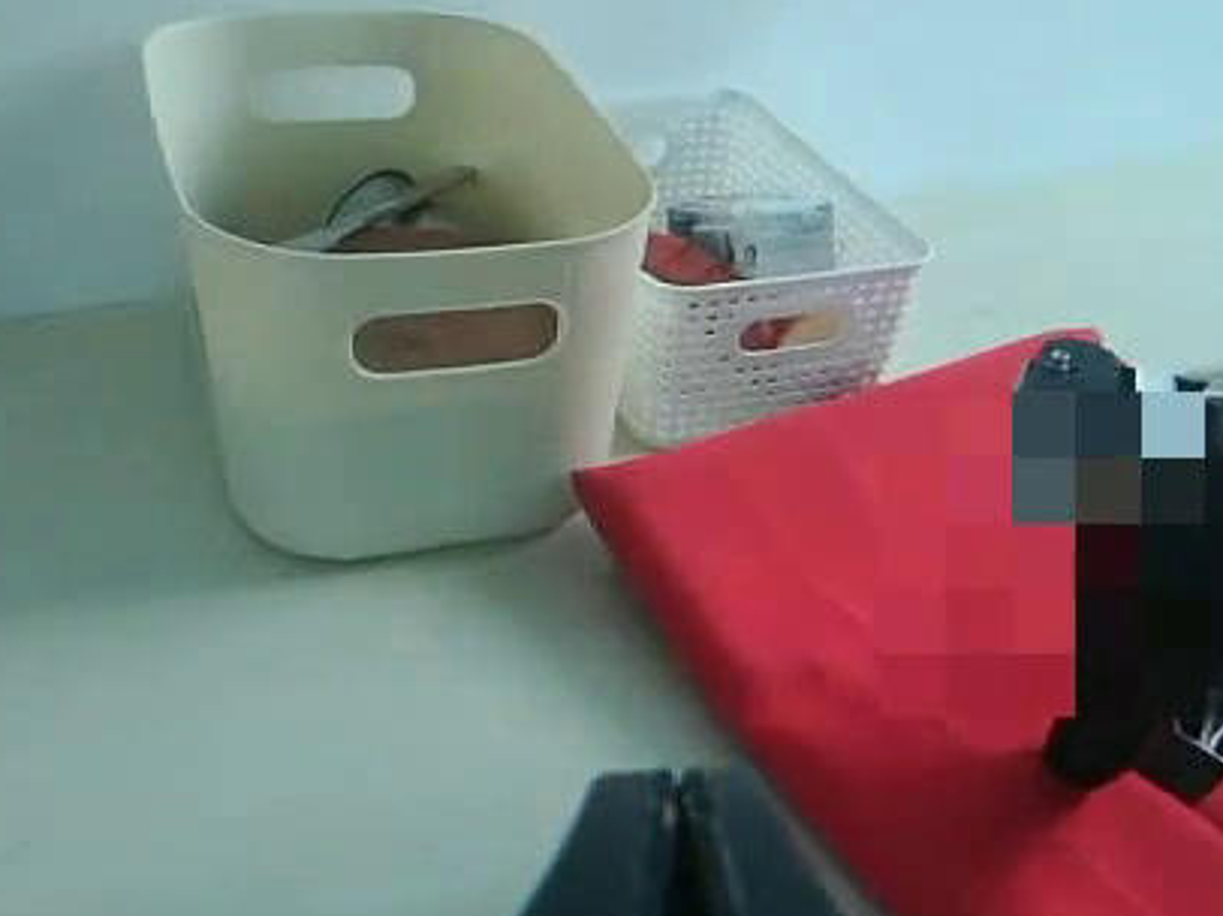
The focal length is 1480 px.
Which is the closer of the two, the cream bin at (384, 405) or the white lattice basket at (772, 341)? The cream bin
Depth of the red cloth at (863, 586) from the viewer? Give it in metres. 0.600 metres
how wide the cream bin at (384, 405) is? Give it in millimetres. 167 millimetres
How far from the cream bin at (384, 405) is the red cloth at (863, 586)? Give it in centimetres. 20.4 centimetres
